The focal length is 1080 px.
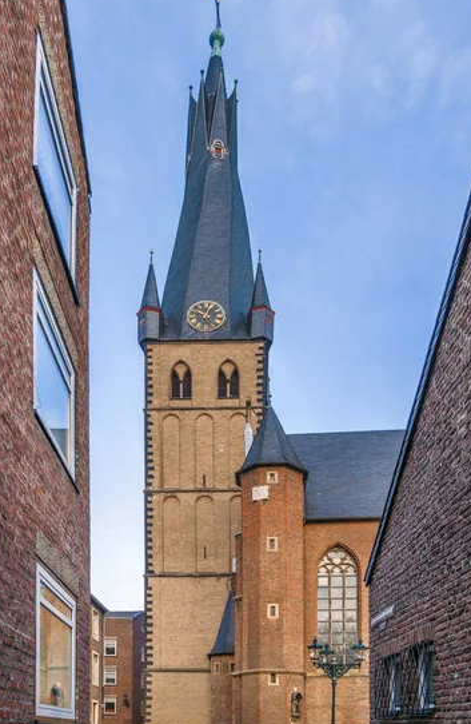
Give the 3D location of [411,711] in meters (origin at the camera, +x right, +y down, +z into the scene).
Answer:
(1.95, 3.86, 11.95)

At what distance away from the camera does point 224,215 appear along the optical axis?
193 ft

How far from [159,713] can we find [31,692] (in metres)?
44.4

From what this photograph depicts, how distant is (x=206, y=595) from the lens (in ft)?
168

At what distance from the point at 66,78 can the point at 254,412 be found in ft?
144

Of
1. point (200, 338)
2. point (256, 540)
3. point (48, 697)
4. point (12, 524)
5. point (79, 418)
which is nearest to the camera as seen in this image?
point (12, 524)

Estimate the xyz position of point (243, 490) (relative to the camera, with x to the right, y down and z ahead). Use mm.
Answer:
(336, 5407, 45428)

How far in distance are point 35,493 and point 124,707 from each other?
62784mm

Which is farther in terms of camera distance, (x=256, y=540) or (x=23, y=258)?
(x=256, y=540)

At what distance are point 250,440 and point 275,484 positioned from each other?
7.70 m

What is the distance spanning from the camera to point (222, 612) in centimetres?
5074

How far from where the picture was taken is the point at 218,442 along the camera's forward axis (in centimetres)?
5321

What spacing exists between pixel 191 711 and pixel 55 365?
43.0 meters

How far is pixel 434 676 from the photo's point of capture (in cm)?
1083

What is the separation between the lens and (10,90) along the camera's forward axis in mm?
6948

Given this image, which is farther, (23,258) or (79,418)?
(79,418)

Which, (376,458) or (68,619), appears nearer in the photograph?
(68,619)

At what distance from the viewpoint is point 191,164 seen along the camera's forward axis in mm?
62769

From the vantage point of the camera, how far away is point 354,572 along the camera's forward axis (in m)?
45.5

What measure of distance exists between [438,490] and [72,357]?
392 centimetres

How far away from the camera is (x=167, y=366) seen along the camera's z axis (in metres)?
54.5

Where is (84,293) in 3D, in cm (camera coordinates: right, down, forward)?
(-167, -76, 1201)

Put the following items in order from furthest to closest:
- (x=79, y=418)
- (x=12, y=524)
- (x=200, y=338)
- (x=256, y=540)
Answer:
(x=200, y=338) → (x=256, y=540) → (x=79, y=418) → (x=12, y=524)
